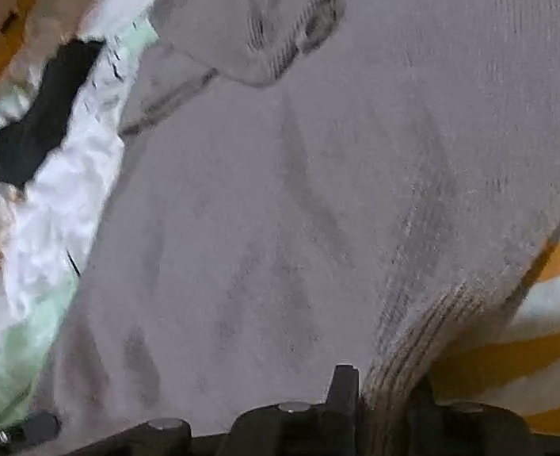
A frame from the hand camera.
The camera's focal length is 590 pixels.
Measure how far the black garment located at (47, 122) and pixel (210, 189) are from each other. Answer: They're about 0.577 m apart.
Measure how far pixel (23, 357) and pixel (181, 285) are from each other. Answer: They're about 0.254 m apart.
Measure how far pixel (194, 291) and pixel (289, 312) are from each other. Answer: They're about 0.086 m apart.
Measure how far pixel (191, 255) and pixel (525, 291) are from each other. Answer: They're about 0.211 m apart.
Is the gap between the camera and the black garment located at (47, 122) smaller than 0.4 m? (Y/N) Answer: N.
